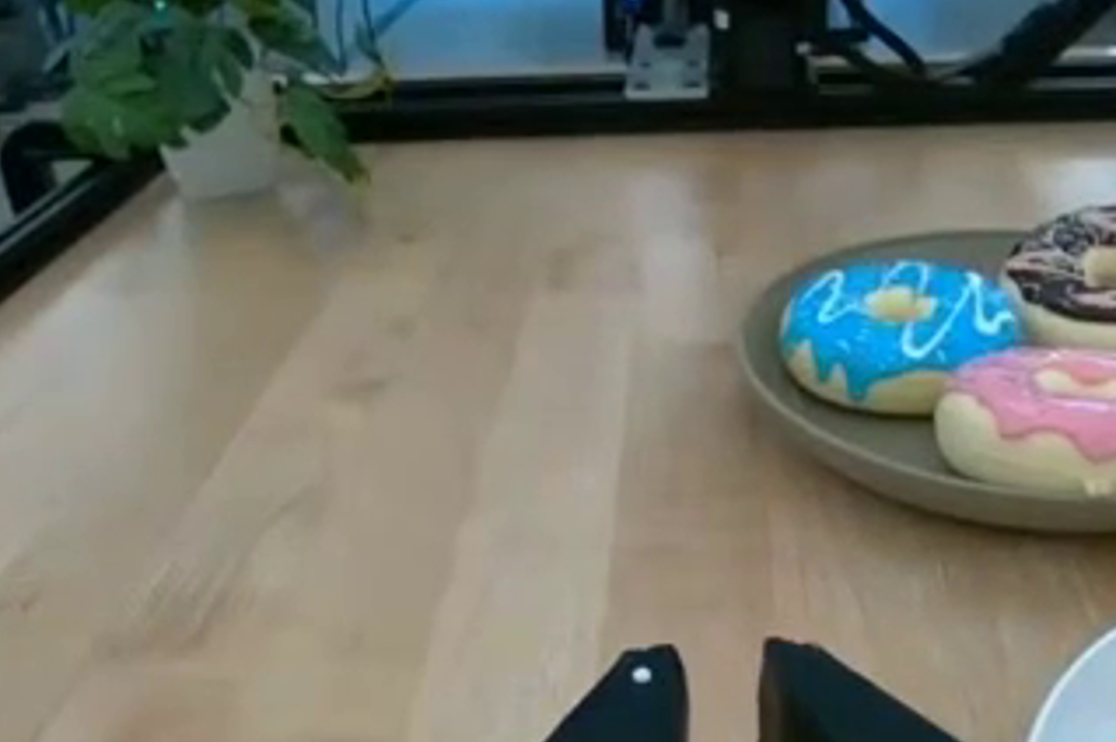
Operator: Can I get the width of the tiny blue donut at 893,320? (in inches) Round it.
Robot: I'd put it at 3in.
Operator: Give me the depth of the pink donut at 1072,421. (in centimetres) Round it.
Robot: About 32cm.
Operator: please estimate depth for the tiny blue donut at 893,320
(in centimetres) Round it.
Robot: The camera is 40cm from the tiny blue donut at 893,320.
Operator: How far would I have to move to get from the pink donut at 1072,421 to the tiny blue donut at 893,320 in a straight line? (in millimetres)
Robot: The distance is about 94mm.
